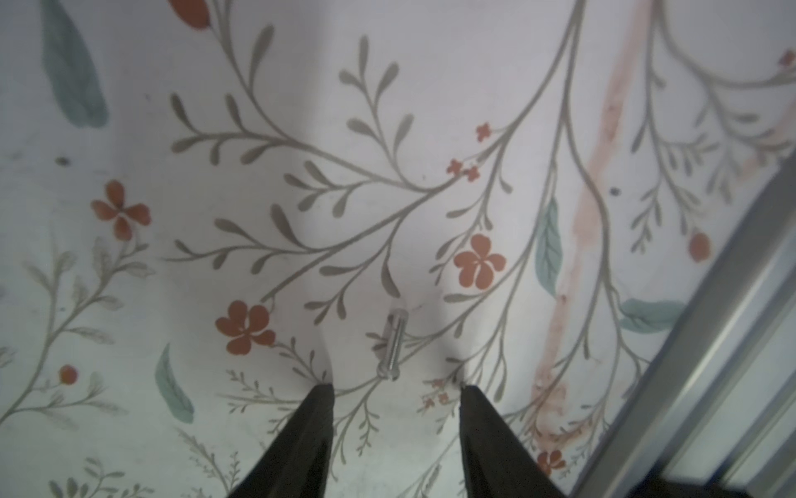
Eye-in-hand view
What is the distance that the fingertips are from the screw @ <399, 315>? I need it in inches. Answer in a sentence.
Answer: Distance is 1.1 in.
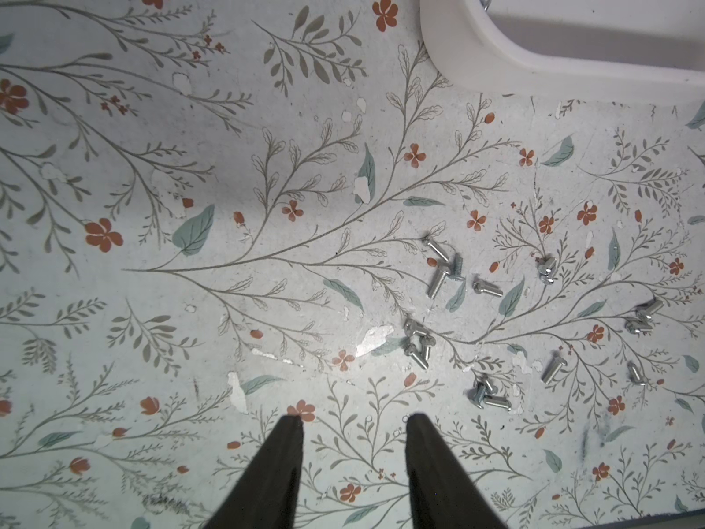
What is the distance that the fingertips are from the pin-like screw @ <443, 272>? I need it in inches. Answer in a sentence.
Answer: Distance is 5.2 in.
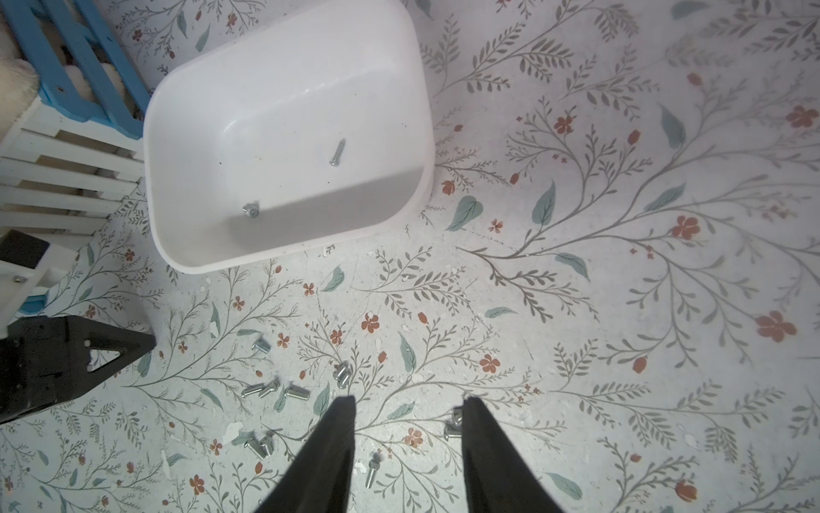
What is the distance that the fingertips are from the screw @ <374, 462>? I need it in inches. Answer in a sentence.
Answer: Distance is 7.8 in.
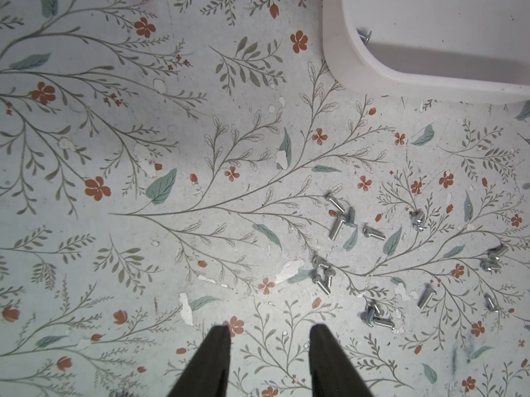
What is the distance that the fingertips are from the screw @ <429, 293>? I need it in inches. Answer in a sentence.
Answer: Distance is 9.2 in.
